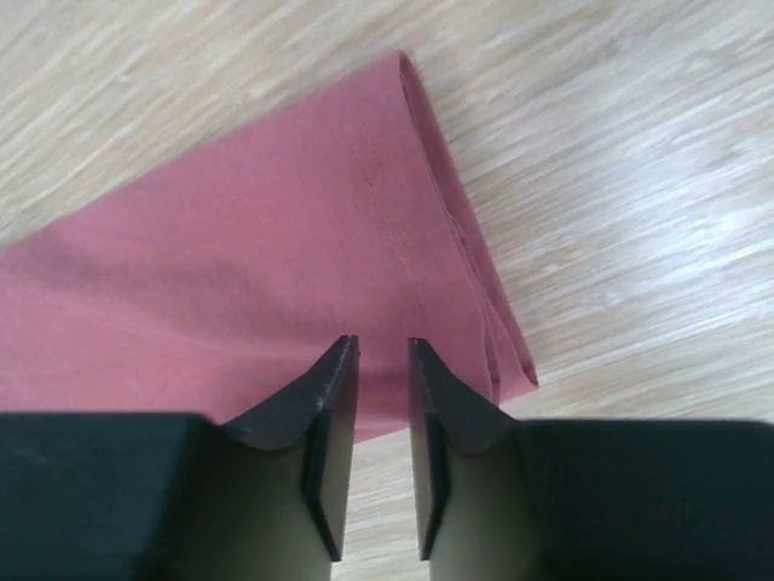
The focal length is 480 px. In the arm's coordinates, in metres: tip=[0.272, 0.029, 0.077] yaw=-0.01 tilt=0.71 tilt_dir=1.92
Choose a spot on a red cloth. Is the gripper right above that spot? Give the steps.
Red cloth: at (200, 285)
Spot straight below the gripper: (418, 307)
Gap right in the image ≈ -0.106 m
Gap up in the image ≈ 0.003 m
Image right, in the arm's axes = (cos(yaw), sin(yaw)) = (cos(-0.01), sin(-0.01)) = (1.000, -0.010)
Image up, in the arm's axes = (-sin(yaw), cos(yaw)) = (0.010, 1.000)
Move = gap right × image right + gap up × image up = -0.106 × (1.000, -0.010) + 0.003 × (0.010, 1.000) = (-0.106, 0.004) m
Target = tip + move = (0.272, 0.029) + (-0.106, 0.004) = (0.166, 0.033) m
Length of the move = √((-0.106)² + 0.004²) = 0.106 m
Lined up (within 0.02 m)? 0.106 ≥ 0.02, so no
